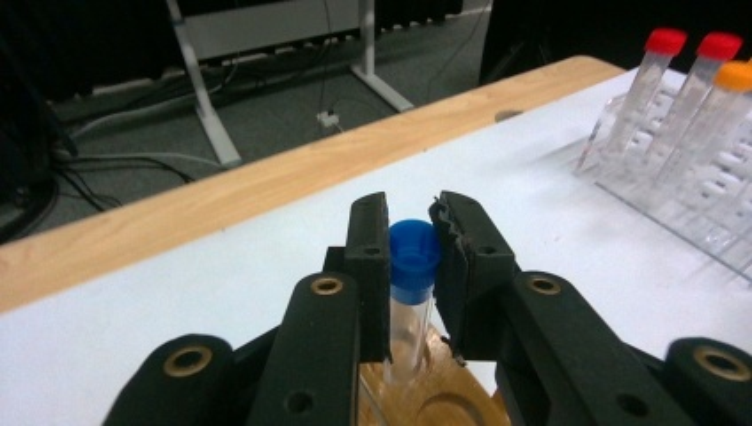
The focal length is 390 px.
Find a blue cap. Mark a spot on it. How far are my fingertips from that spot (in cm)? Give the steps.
Where the fingertips would meet: pixel (408, 239), depth: about 11.4 cm
Blue cap: pixel (414, 242), depth: about 9.0 cm
Forward = object depth - fingertip depth = 9.0 - 11.4 = -2.4 cm
Right of the fingertips: about -0.1 cm
Down from the fingertips: about -0.1 cm
Straight-line distance = sqrt(forward^2 + right^2 + down^2) = sqrt((-2.4)^2 + (-0.1)^2 + (-0.1)^2) = 2.4 cm
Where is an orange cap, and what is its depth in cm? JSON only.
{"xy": [731, 82], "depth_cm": 24.1}
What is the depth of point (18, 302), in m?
0.275
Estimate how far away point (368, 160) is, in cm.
40.4
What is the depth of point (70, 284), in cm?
28.6
